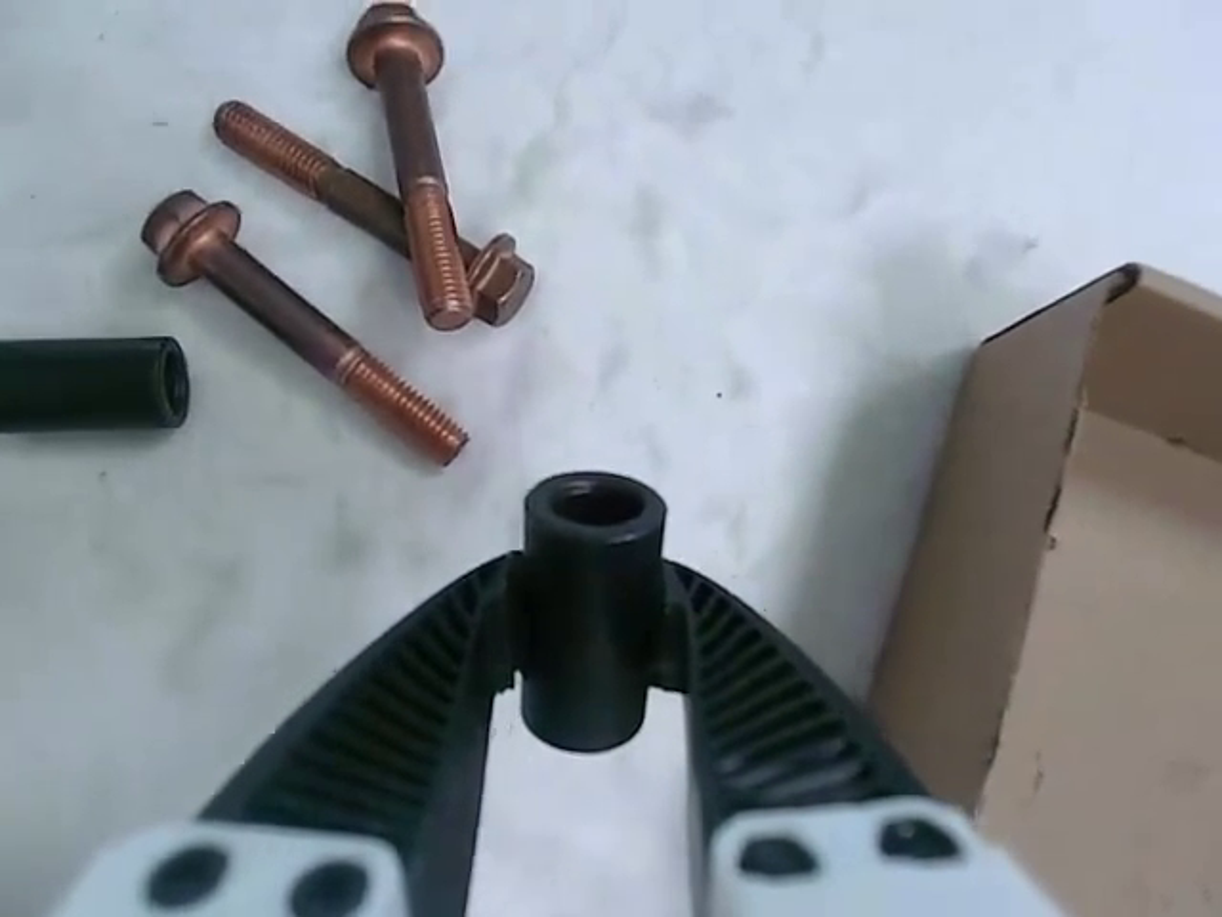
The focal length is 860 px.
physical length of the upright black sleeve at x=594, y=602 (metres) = 0.041
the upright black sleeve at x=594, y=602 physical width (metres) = 0.020
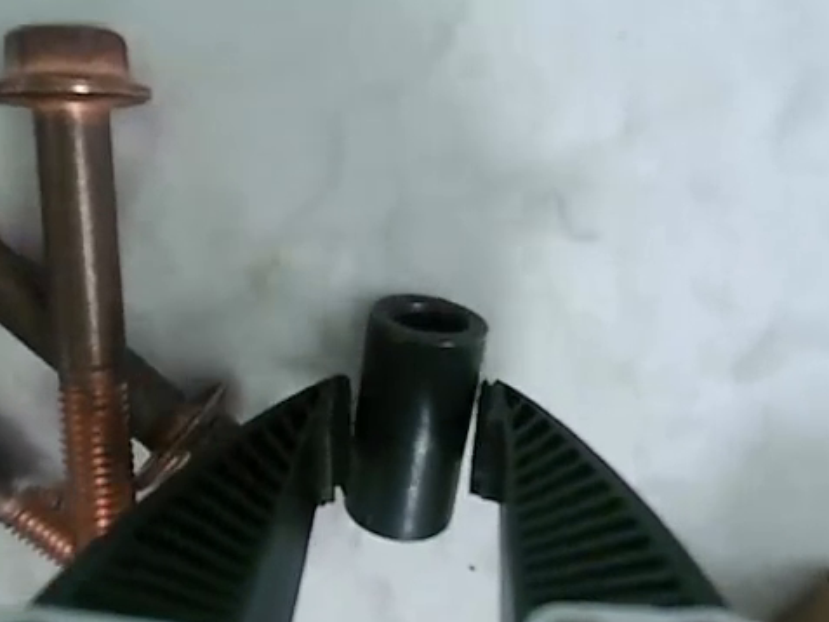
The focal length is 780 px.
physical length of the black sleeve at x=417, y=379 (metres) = 0.040
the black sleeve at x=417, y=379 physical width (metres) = 0.018
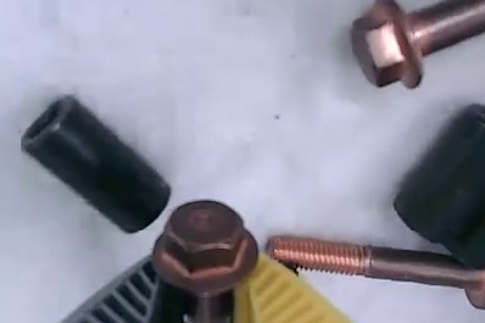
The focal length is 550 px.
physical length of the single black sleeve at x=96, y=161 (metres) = 0.036
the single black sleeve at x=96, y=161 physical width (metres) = 0.016
